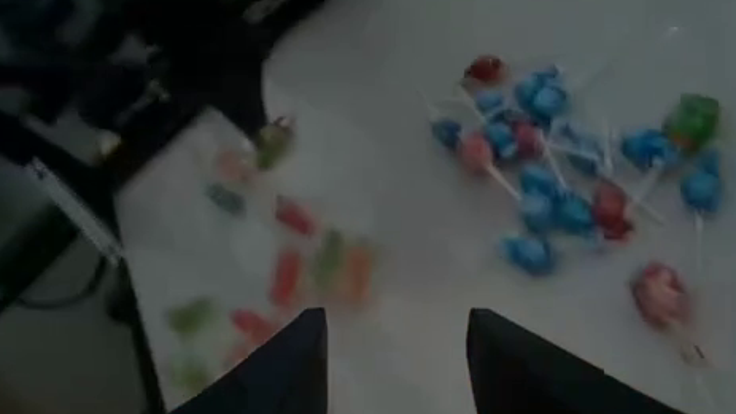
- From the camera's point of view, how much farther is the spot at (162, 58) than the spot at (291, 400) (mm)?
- about 289 mm
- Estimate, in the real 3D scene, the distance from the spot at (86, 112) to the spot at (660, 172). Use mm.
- about 377 mm
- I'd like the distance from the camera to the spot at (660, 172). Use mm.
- about 329 mm
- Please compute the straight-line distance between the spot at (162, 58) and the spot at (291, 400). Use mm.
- about 342 mm
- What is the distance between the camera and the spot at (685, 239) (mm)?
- about 304 mm
